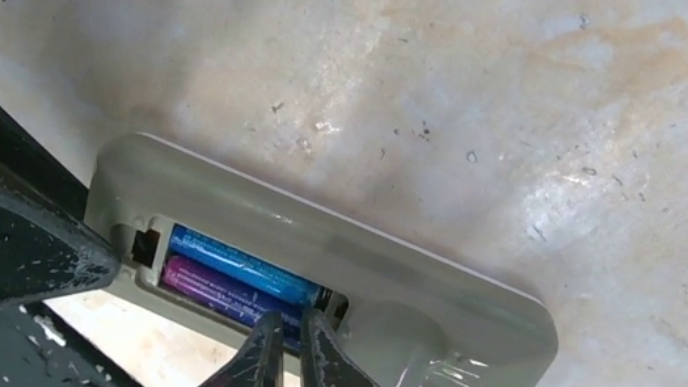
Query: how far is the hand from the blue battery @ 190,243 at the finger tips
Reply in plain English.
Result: Measured at the fingertips, my distance to the blue battery @ 190,243 is 3.3 cm.
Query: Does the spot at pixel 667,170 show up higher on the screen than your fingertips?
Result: Yes.
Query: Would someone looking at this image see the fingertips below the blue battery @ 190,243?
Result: Yes.
